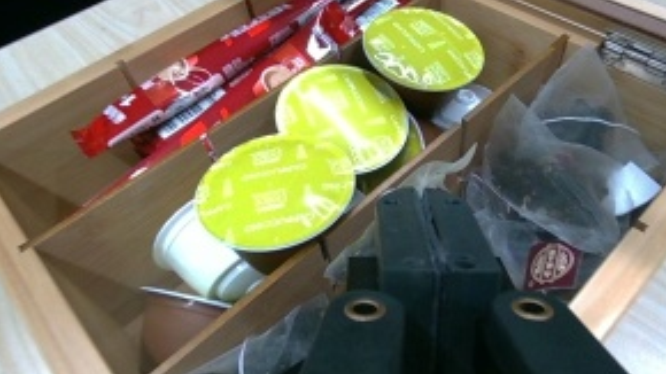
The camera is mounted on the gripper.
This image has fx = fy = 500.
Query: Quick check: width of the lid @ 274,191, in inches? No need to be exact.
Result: 2 inches.
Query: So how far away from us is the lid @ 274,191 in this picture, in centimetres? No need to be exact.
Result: 16 centimetres.
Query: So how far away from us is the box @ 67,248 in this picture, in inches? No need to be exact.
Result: 7 inches.
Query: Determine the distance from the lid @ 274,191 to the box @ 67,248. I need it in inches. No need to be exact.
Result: 3 inches.
